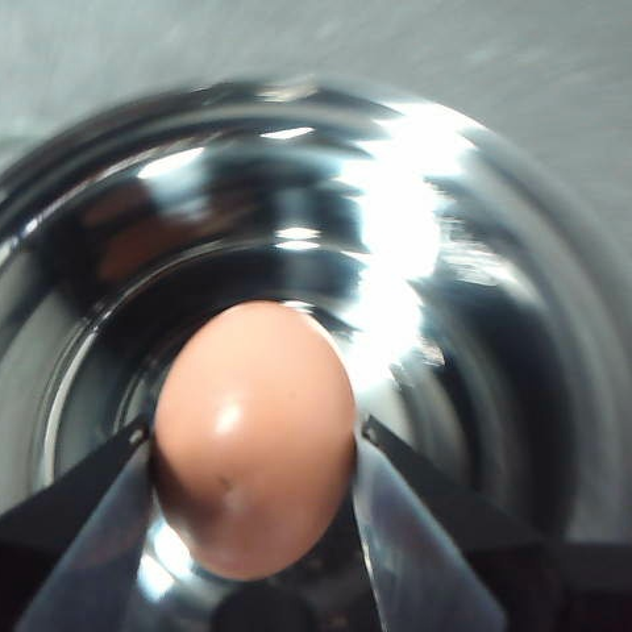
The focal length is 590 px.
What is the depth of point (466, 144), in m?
0.207
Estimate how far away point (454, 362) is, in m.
0.238
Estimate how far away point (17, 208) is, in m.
0.215
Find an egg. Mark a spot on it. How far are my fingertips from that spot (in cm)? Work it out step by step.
Where the fingertips would meet: pixel (253, 428), depth ≈ 13.4 cm
Egg: pixel (253, 447), depth ≈ 10.4 cm
Forward = object depth - fingertip depth = 10.4 - 13.4 = -3.0 cm
Right of the fingertips ≈ 0.0 cm
Down from the fingertips ≈ -0.3 cm
Total distance = √(forward² + right² + down²) = √((-3.0)² + 0.0² + (-0.3)²) = 3.0 cm
